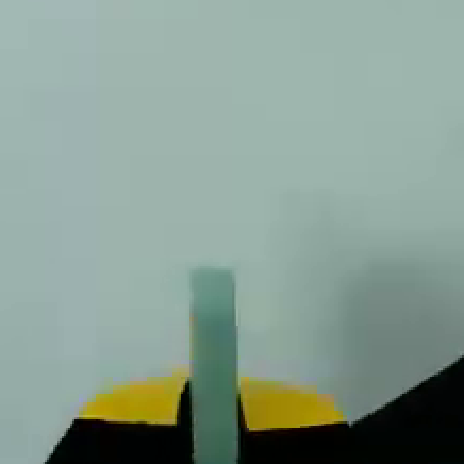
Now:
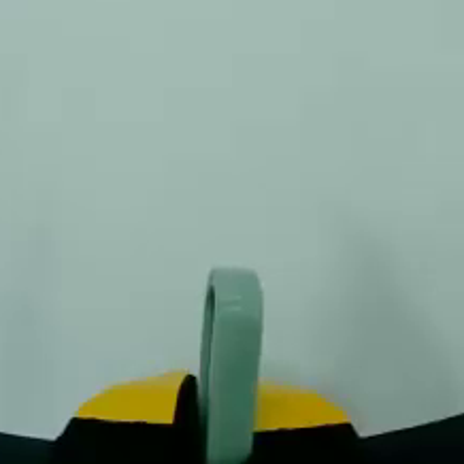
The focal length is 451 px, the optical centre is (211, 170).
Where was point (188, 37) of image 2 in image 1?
[69, 91]
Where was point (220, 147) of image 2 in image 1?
[136, 186]
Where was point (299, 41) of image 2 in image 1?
[178, 50]
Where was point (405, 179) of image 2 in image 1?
[334, 141]
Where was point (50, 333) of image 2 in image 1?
[48, 417]
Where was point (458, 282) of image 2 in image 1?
[428, 217]
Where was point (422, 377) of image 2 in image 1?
[427, 324]
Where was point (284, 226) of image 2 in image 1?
[226, 236]
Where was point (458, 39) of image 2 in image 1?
out of view
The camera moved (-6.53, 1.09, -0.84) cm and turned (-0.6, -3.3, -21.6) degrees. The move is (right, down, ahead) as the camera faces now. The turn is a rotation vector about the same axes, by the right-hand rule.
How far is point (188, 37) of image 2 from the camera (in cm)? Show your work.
Match in image 1: (69, 91)
Lens distortion: too large to triangulate
Depth: about 53.3 cm
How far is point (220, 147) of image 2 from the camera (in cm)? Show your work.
Match in image 1: (136, 186)
Lens distortion: small
Corrected for the turn = (136, 186) rotated by (0.6, 3.3, 21.6) degrees = (162, 158)
Parallax in x = 162 - 220 = -58 px
Pixels from centre = 162 - 211 = -49 px
Depth = (focal length * move right - pixels from centre * move ahead) / parallax = (451 * (-6.53) - (-49) * (-0.84)) / (-58) = (-2945.03 - 41.16) / (-58) = -2986.19 / (-58) = 51.5 cm
